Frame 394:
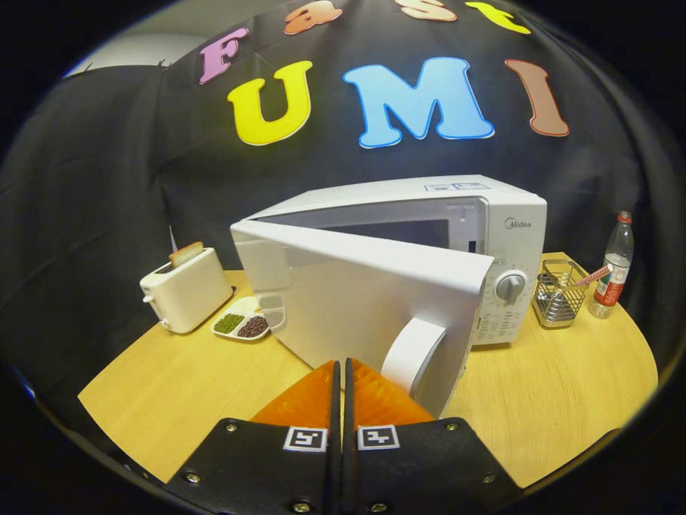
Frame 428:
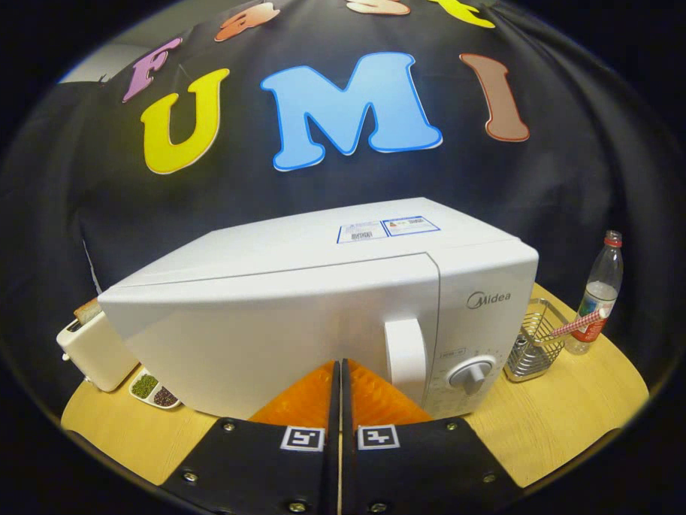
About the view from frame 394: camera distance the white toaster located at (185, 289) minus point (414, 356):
13.9 inches
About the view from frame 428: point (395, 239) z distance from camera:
6.8 inches
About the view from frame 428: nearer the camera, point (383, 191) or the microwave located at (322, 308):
the microwave located at (322, 308)
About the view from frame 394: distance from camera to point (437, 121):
18.8 inches
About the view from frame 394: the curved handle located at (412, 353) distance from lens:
4.6 inches
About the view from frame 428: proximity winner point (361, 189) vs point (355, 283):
point (355, 283)
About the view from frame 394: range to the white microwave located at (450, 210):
9.5 inches
